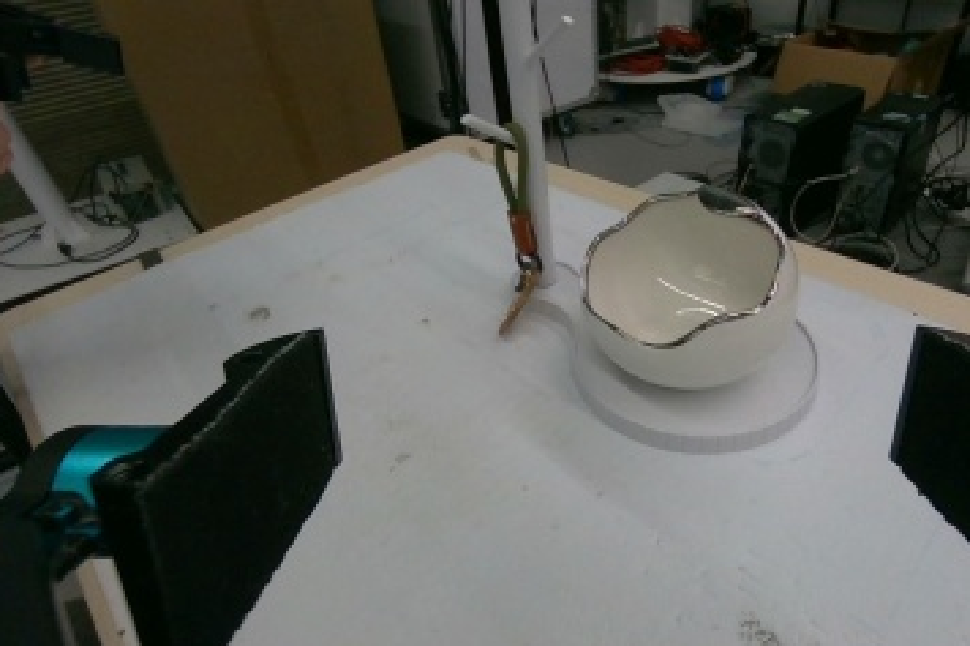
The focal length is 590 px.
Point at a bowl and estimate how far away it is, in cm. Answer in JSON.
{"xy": [687, 293], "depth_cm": 39.5}
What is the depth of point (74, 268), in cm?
231.7
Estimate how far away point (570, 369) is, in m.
0.425
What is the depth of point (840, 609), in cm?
27.3
